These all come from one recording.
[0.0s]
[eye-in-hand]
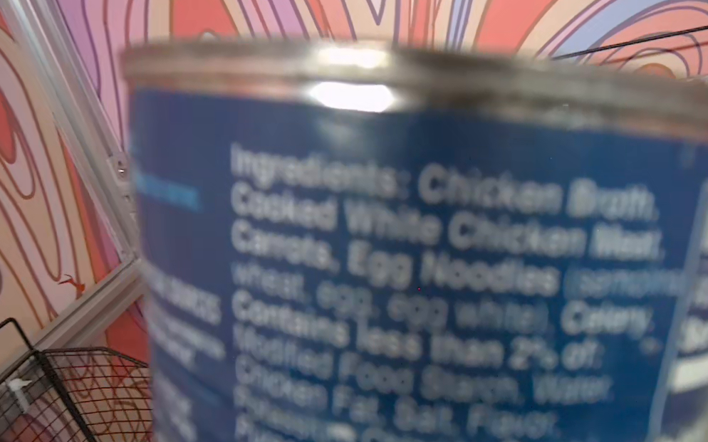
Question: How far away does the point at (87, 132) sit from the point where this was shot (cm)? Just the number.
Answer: 56.3

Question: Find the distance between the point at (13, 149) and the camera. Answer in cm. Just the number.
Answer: 50.5

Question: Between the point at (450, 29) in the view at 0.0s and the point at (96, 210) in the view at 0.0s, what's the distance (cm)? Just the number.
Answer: 43.6

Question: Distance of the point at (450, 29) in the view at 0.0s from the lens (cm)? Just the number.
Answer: 49.0

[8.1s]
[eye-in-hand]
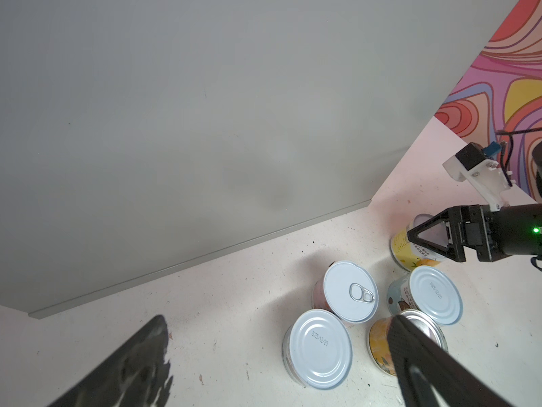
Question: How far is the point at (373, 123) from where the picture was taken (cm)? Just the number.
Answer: 25.3

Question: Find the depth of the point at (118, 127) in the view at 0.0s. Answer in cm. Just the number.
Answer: 58.8

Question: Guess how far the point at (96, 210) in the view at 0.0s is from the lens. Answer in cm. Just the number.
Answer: 58.5

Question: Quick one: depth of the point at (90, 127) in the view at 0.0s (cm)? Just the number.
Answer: 56.5

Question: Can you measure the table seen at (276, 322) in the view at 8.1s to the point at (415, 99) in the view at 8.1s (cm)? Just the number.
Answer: 31.8

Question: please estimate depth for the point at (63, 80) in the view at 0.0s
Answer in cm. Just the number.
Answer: 54.7

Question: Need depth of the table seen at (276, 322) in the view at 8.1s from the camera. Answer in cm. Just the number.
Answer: 32.6

